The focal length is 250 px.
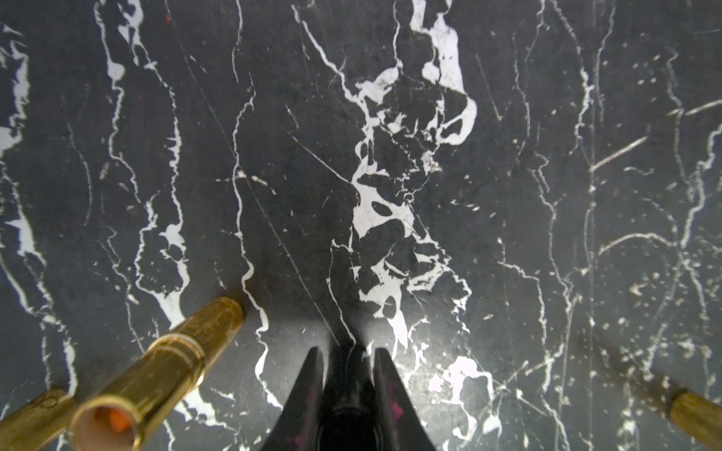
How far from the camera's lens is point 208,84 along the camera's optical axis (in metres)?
0.11

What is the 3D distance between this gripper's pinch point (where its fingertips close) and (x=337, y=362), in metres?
0.03

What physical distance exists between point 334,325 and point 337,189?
0.06 metres

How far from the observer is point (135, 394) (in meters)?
0.06

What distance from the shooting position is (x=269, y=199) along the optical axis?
11.1cm

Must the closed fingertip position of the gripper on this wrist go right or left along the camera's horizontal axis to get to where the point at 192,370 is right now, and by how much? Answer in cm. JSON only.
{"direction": "left", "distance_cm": 5.0}

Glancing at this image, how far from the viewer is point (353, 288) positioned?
0.12 meters

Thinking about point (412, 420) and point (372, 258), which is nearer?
point (412, 420)

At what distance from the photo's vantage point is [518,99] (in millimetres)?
110

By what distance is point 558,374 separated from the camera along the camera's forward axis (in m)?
0.12

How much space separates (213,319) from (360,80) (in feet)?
0.35

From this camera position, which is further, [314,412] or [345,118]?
[345,118]

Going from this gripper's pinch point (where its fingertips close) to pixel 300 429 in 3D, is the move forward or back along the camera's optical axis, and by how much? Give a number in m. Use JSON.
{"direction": "back", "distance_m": 0.037}

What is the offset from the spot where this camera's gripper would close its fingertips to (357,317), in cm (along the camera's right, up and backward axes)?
(0.2, 0.9, -2.1)

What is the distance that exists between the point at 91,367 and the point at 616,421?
250mm

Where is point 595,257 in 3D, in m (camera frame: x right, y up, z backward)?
(0.112, -0.016, -0.116)

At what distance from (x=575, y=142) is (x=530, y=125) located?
0.071ft

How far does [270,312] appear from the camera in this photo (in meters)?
0.12

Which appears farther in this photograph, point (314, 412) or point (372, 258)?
point (372, 258)

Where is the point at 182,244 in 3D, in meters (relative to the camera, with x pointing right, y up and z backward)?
(-0.075, -0.010, -0.112)

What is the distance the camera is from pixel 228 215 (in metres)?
0.11

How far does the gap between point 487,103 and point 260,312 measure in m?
0.13

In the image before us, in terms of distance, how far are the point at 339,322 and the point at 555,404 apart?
111 mm

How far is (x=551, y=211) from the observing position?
0.11 metres

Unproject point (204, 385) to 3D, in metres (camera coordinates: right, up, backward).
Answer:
(-0.069, -0.072, -0.117)
